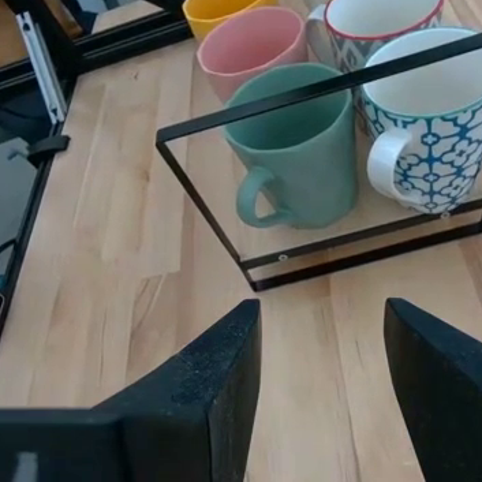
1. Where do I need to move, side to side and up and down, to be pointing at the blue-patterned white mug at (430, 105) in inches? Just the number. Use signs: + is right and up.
+2.8, +1.5
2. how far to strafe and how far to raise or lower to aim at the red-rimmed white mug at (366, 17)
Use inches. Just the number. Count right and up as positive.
+2.2, +3.9
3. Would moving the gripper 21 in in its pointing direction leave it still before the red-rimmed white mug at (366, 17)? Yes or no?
No.
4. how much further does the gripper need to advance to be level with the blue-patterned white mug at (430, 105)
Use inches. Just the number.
6.4
